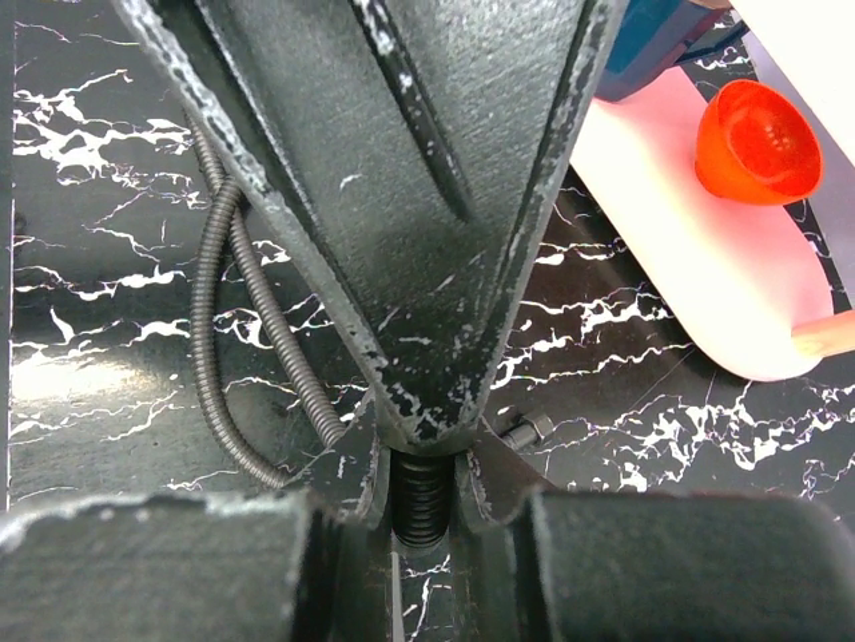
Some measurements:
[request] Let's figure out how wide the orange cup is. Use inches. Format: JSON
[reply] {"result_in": 4.3}
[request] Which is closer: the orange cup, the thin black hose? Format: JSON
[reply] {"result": "thin black hose"}
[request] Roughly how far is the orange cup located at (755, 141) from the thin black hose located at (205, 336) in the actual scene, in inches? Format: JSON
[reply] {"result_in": 18.3}
